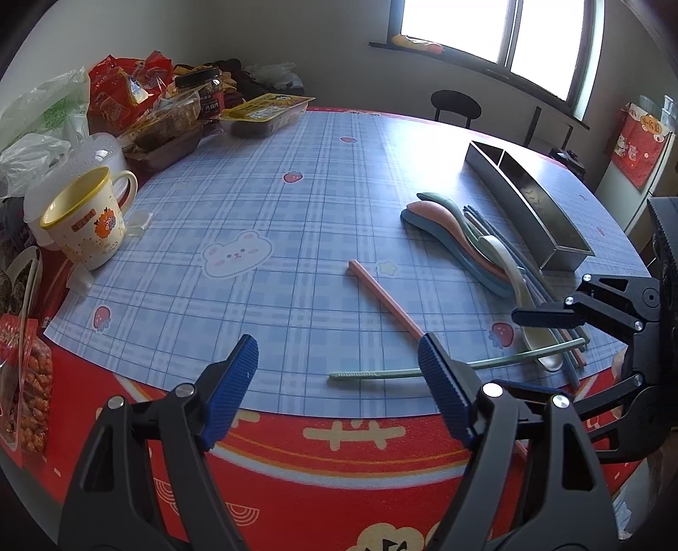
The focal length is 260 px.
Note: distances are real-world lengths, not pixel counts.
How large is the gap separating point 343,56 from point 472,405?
136.2cm

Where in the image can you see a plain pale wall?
[211, 30]

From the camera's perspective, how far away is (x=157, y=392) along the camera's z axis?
137mm

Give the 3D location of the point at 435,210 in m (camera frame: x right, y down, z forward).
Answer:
(0.097, -0.062, 0.245)

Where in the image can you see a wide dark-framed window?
(500, 38)

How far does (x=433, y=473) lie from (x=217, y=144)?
0.522 meters

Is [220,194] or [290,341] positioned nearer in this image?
[290,341]

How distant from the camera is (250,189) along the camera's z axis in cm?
29.3

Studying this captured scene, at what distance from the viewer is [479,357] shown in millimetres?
173

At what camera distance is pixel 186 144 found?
341 millimetres

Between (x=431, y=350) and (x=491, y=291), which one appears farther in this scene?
(x=491, y=291)

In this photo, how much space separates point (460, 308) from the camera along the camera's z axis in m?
0.202

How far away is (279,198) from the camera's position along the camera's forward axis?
28.2 centimetres

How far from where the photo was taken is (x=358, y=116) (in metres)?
0.510

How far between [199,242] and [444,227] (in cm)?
24.1

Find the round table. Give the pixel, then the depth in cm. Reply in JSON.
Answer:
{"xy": [296, 457], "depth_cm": 12.5}

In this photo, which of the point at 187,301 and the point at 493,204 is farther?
the point at 493,204

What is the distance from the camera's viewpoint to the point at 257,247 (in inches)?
9.07

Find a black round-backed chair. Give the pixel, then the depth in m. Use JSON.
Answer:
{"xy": [456, 104], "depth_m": 0.930}

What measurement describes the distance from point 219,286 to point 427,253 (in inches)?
7.51

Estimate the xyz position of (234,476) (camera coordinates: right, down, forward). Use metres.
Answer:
(-0.063, 0.123, 0.111)
